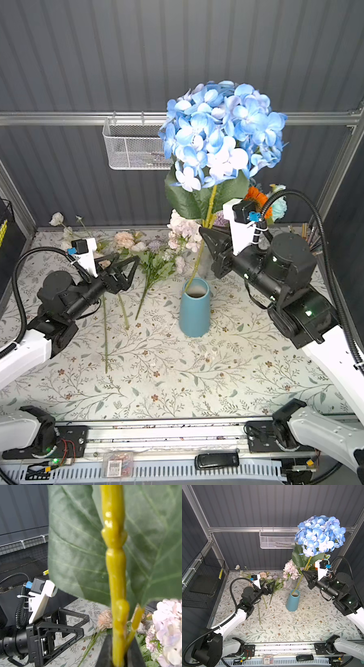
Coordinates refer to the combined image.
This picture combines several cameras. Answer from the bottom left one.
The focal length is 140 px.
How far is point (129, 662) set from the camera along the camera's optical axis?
7.1 cm

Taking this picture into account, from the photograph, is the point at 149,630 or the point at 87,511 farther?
the point at 149,630

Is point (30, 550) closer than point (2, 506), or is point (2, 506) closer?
point (2, 506)

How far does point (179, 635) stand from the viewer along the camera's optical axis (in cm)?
21.9

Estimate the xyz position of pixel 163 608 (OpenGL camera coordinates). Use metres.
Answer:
(0.153, -0.065, -0.286)

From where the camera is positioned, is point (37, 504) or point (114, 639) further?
point (37, 504)

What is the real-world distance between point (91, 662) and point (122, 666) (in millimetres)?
571

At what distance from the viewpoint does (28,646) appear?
292 mm

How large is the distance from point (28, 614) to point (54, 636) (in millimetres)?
71

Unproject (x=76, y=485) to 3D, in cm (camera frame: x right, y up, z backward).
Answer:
(-0.7, 4.2, -7.2)

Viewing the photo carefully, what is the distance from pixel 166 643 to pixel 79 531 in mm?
239

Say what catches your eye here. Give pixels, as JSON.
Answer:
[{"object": "hydrangea stem", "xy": [114, 546]}]

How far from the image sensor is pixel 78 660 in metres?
0.603

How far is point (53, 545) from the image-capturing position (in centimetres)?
8.4

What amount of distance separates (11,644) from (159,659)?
0.886 feet

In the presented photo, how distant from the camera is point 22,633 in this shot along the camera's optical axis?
0.318 meters

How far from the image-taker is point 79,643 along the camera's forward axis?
66.1 cm

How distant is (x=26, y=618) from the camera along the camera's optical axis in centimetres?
33.7
